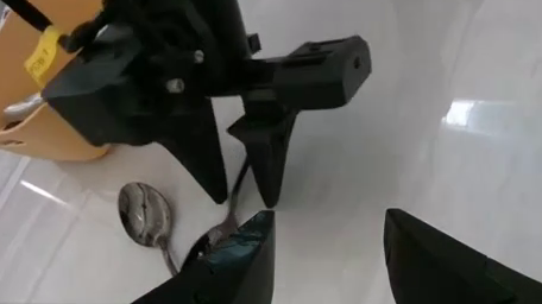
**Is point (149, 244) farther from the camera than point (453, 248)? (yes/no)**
yes

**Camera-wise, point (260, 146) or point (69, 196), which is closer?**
Point (260, 146), it seems.

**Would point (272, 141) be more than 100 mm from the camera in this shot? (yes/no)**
yes

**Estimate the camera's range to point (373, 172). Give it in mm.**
235 mm.

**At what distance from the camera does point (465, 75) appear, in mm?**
About 236 mm.

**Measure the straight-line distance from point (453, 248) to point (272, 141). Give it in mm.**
About 154 mm.

